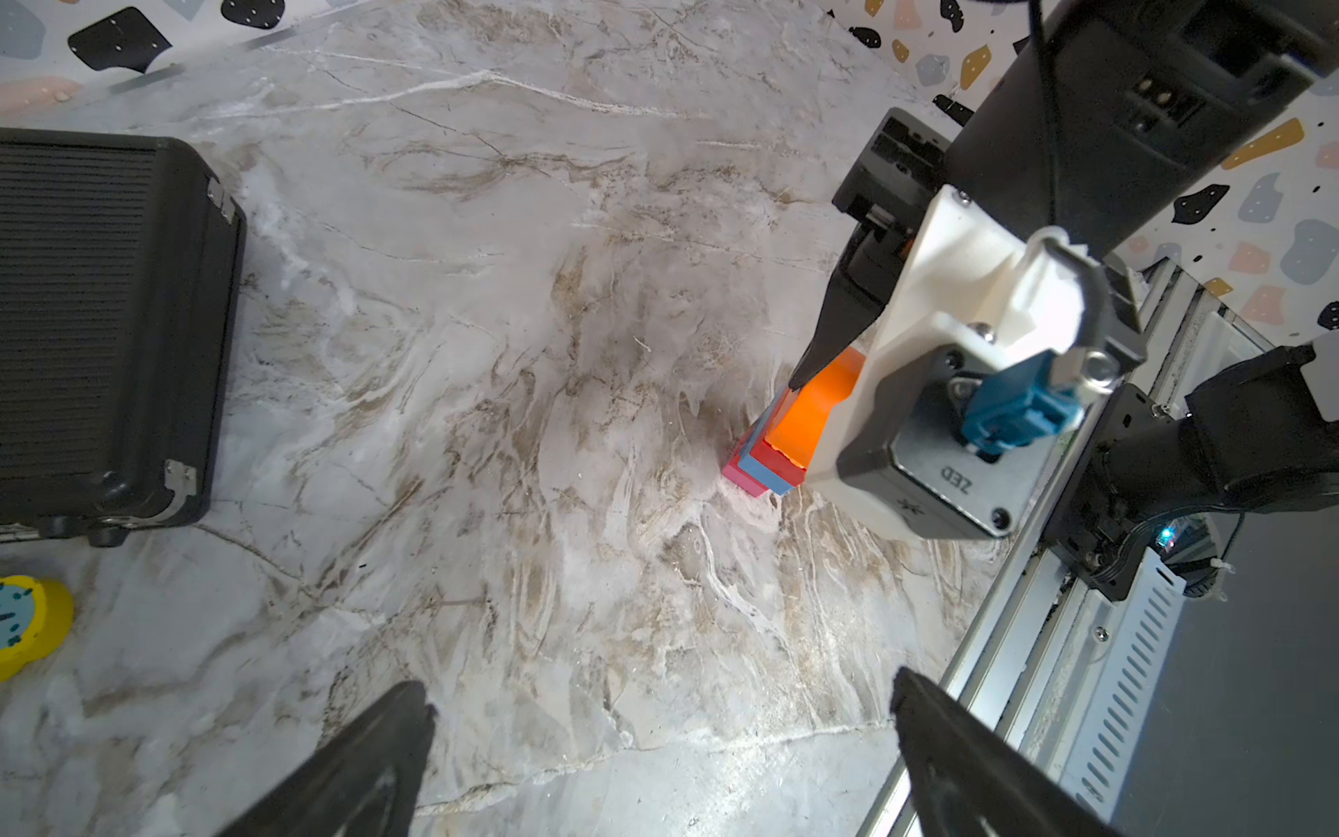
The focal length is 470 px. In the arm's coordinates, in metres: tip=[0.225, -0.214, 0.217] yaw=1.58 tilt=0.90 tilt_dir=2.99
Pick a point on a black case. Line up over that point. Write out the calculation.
Black case: pixel (123, 224)
Going straight down, the gripper lands at: (593, 672)
Gap right in the picture ≈ -0.265 m
Gap up in the picture ≈ 0.205 m
Picture right, in the arm's axes = (cos(yaw), sin(yaw)) = (cos(1.58), sin(1.58)) = (-0.009, 1.000)
Picture up, in the arm's axes = (-sin(yaw), cos(yaw)) = (-1.000, -0.009)
Move = gap right × picture right + gap up × picture up = -0.265 × (-0.009, 1.000) + 0.205 × (-1.000, -0.009) = (-0.203, -0.267) m
Target = tip + move = (0.225, -0.214) + (-0.203, -0.267) = (0.022, -0.481) m
Distance to move = √((-0.203)² + (-0.267)²) = 0.335 m
Lined up before the move (within 0.02 m)? 0.335 ≥ 0.02, so no
